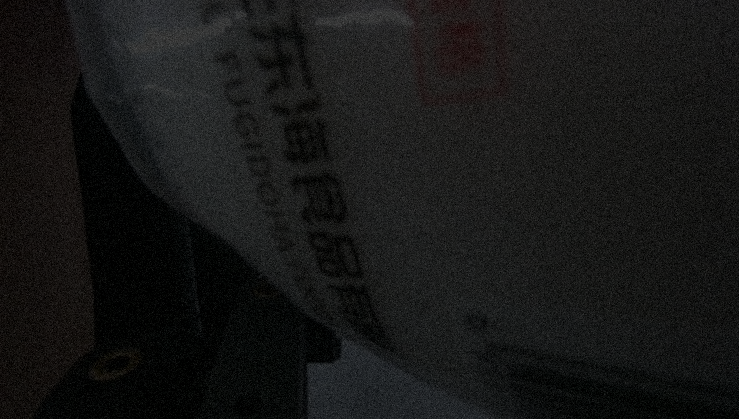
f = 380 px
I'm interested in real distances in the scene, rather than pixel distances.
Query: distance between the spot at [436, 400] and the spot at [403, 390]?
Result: 2.4 centimeters.
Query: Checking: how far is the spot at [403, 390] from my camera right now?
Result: 24.1 centimeters.
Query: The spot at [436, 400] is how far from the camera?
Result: 22.6 centimeters.
